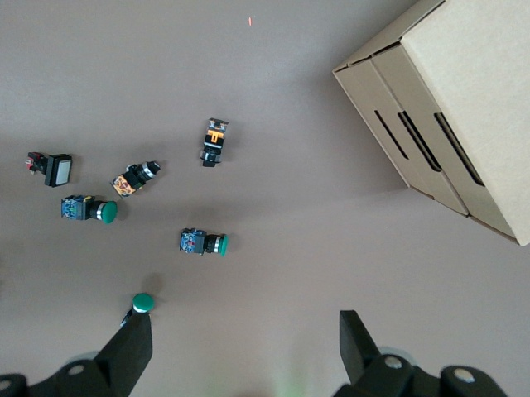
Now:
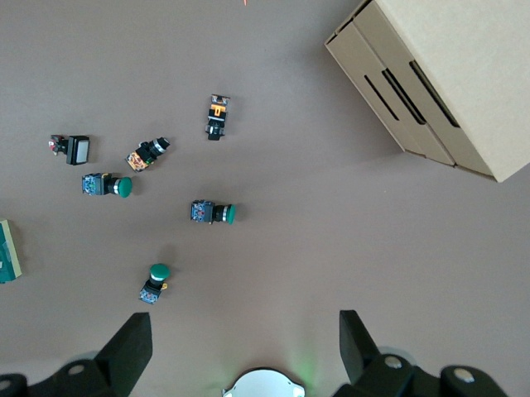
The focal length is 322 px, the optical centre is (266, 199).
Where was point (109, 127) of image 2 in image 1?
[94, 147]
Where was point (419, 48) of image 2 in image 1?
[448, 101]
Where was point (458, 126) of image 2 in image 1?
[482, 185]
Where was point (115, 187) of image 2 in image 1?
[98, 212]
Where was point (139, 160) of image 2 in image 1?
[126, 184]
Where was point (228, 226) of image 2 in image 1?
[219, 257]
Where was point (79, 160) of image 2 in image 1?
[59, 182]
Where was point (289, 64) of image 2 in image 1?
[293, 91]
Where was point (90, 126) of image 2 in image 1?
[73, 144]
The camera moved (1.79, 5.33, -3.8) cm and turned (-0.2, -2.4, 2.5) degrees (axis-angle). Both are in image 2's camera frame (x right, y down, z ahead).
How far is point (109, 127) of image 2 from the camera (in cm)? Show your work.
Same point in image 1: (94, 147)
Lens distortion: small
Without the rotation = (94, 147) rotated by (0.2, 2.4, -2.5) degrees = (109, 154)
Shift in y = 154 - 127 = 27 px
Pixels from centre = 154 - 199 = -45 px
Depth = (focal length * move down - pixels from centre * move ahead) / shift = (322 * 5.33 - (-45) * (-3.8)) / 27 = (1716.26 - 171) / 27 = 1545.26 / 27 = 57.2 cm
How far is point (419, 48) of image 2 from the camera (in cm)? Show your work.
Same point in image 1: (448, 101)
Lens distortion: small
Without the rotation = (448, 101) rotated by (0.2, 2.4, -2.5) degrees = (462, 89)
Shift in x = 462 - 419 = 43 px
Pixels from centre = 462 - 266 = 196 px
Depth = (focal length * move right - pixels from centre * move ahead) / shift = (322 * 1.79 - 196 * (-3.8)) / 43 = (576.38 - (-744.8)) / 43 = 1321.18 / 43 = 30.7 cm
